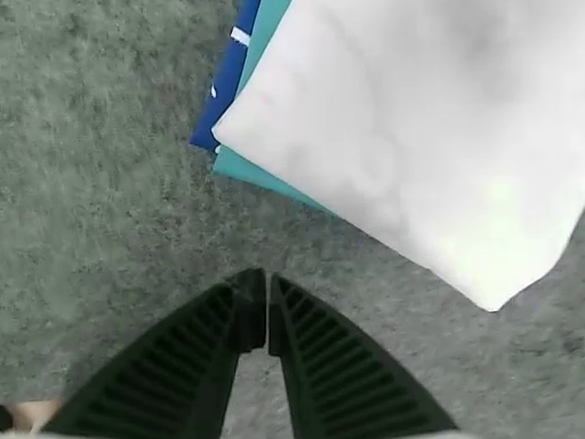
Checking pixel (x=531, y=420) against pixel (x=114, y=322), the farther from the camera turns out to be pixel (x=531, y=420).
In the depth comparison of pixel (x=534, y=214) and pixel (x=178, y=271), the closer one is pixel (x=534, y=214).
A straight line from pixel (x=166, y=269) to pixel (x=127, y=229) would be 0.027 m long.
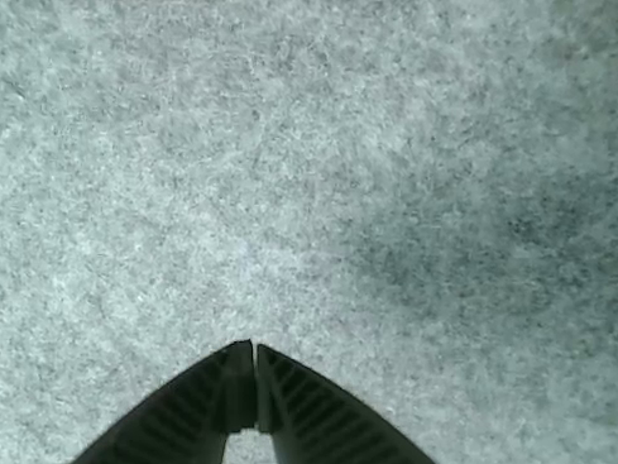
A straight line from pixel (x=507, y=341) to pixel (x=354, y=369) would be 0.045 m long.
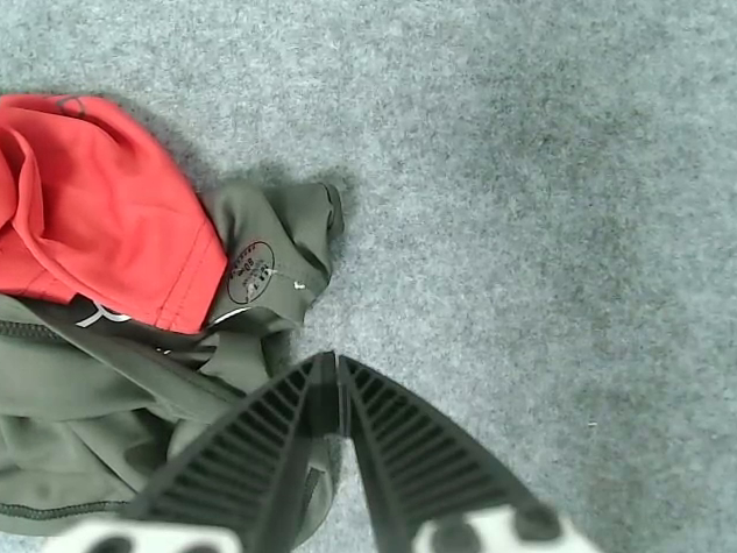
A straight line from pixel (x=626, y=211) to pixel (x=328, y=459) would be 0.188 m long.
